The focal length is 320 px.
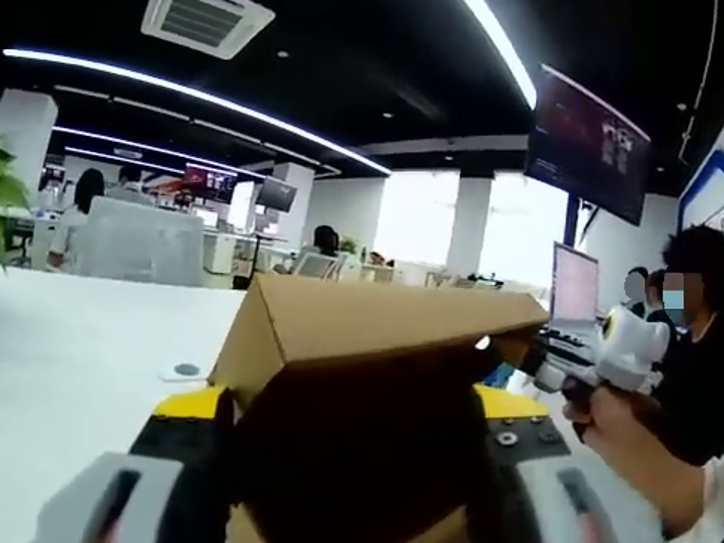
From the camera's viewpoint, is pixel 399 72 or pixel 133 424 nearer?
pixel 133 424

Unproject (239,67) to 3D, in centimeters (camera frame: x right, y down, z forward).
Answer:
(-136.4, -230.1, 281.5)

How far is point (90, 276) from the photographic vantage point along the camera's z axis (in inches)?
27.46

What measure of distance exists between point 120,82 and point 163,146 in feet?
6.81

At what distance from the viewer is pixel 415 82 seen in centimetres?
301.9

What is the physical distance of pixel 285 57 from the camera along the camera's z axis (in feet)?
8.78

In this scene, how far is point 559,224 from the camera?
419.0 centimetres

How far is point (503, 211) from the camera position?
4838mm

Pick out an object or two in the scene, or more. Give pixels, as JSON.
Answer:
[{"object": "cardboard shoe box", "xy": [359, 452]}, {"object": "white desk", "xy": [38, 370]}]

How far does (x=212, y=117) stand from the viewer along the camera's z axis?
417.8 centimetres

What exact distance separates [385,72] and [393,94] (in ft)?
1.59

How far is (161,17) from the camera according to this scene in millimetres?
1422

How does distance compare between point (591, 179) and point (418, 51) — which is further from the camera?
point (418, 51)

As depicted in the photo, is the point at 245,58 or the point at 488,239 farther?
the point at 488,239

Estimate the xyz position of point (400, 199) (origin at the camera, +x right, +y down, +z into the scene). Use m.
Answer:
(0.761, -1.393, 5.951)

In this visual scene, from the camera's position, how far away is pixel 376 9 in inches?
74.98

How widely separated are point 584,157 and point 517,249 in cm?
430.5

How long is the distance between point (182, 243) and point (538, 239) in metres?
4.88
